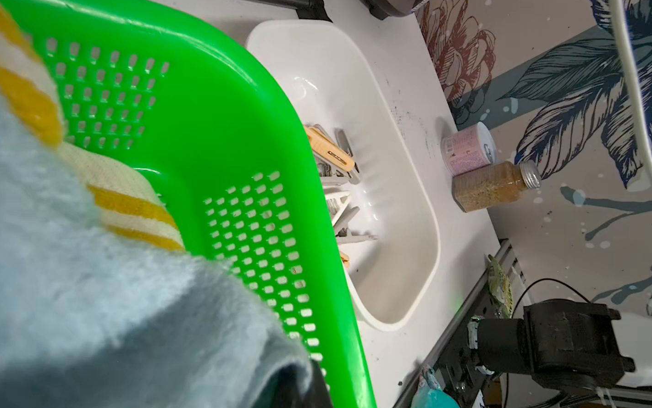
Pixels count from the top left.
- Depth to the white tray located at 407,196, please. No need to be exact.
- Approximately 34 cm.
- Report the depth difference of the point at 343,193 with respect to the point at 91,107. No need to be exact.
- Approximately 18 cm.
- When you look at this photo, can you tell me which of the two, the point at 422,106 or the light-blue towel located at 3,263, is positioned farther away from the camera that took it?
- The point at 422,106.
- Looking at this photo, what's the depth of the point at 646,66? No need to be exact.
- Approximately 51 cm.
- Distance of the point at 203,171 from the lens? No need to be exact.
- Approximately 20 cm.
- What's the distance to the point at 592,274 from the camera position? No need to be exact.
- Approximately 63 cm.
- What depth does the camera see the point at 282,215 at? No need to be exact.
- Approximately 17 cm.
